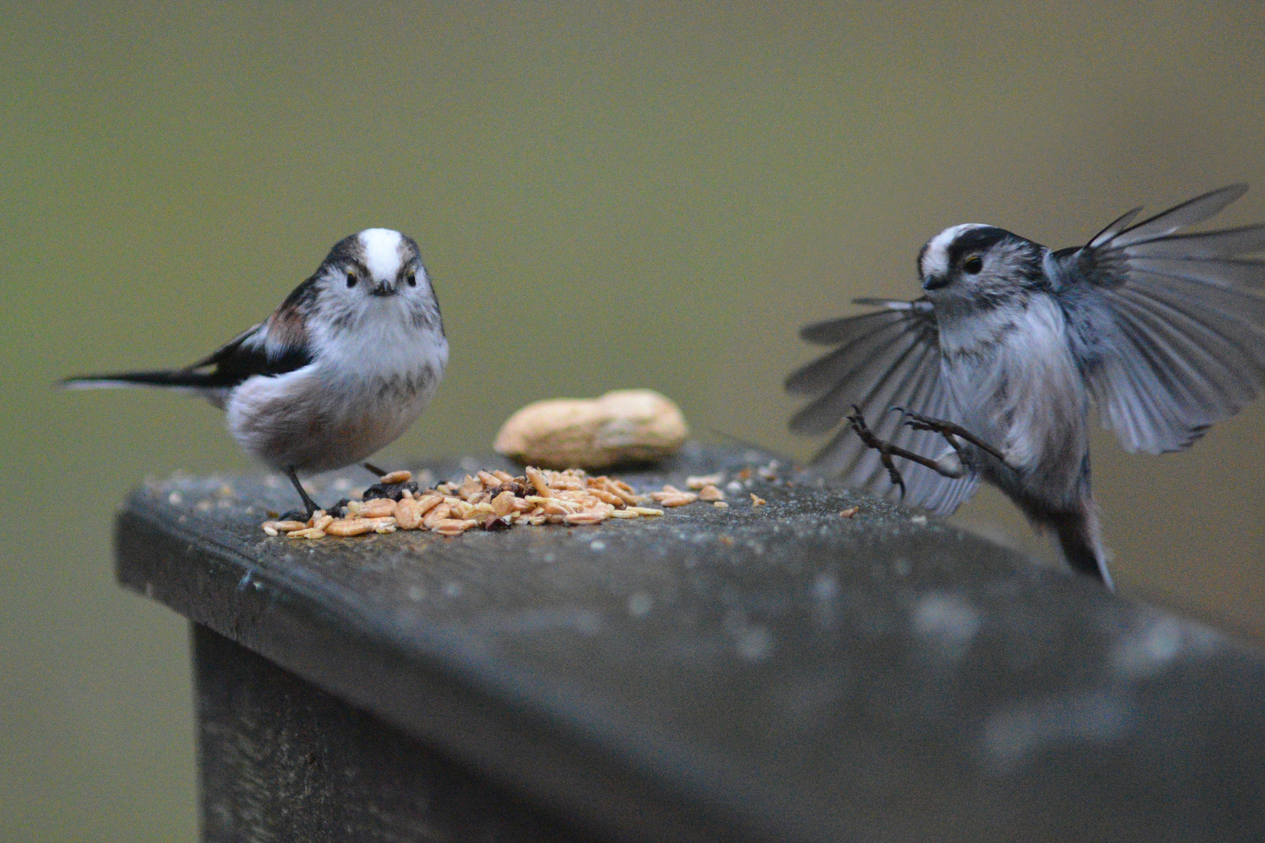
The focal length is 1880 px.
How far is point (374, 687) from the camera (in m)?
0.296
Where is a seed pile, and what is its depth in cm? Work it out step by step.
Pixel: (493, 503)
Endpoints: (262, 526), (718, 488)
Size in the image = √((718 - 262)² + (526 - 488)²) = 458 px
True size ≈ 9.1 cm
Depth = focal length × true size / size in the image = 1880 × 9.1 / 458 = 37.4 cm
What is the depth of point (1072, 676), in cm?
26.6
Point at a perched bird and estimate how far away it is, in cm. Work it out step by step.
Pixel: (324, 361)
Endpoints: (69, 388), (438, 305)
Size in the image = √((438 - 69)² + (388 - 305)²) = 378 px
True size ≈ 7.6 cm
Depth = focal length × true size / size in the image = 1880 × 7.6 / 378 = 37.8 cm
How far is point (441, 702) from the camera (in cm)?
27.9
